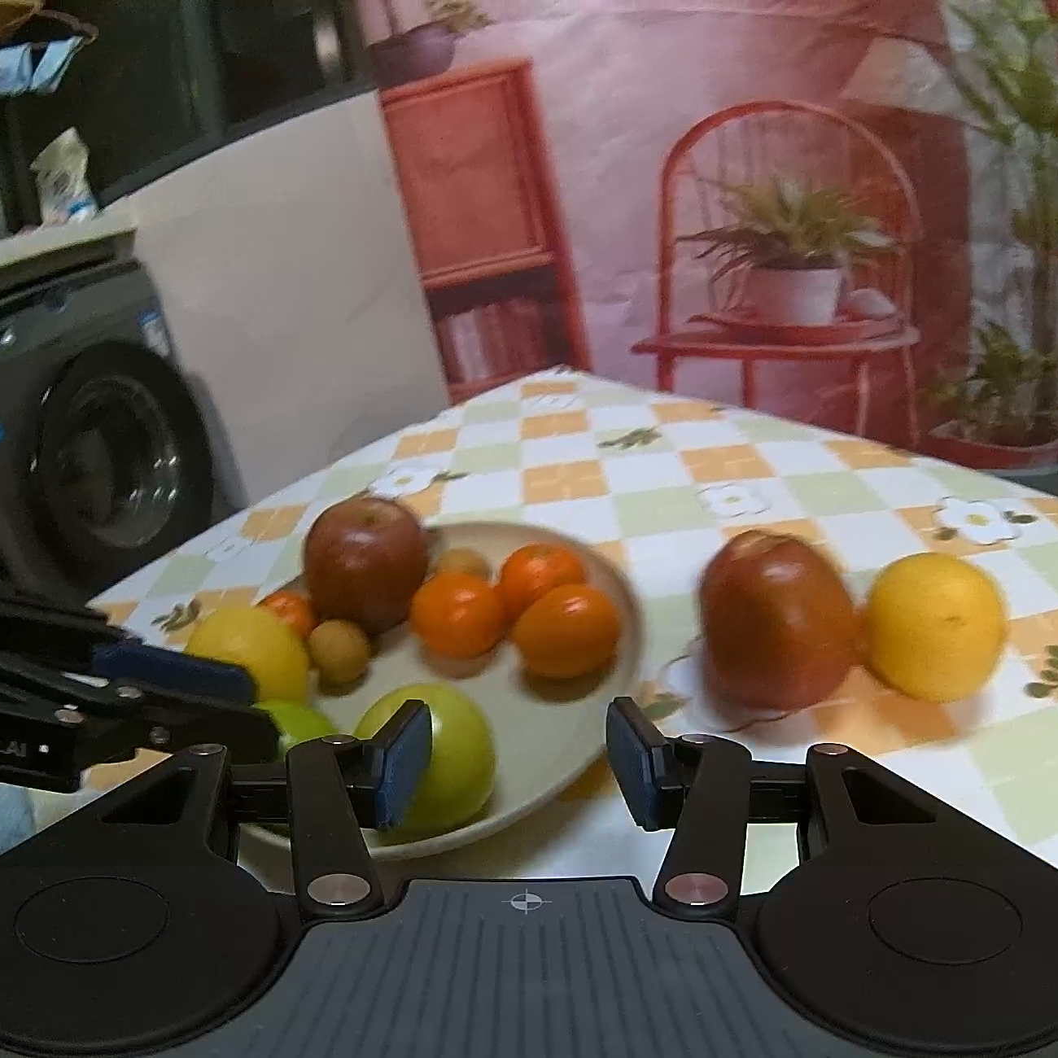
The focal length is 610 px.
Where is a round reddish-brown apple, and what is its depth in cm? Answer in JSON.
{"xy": [364, 553], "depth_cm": 26.2}
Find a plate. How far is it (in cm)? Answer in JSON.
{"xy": [548, 729], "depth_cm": 22.1}
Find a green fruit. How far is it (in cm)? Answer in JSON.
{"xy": [454, 791], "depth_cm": 15.3}
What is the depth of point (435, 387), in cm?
115.1
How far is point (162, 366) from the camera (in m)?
1.009
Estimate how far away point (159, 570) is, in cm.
40.8
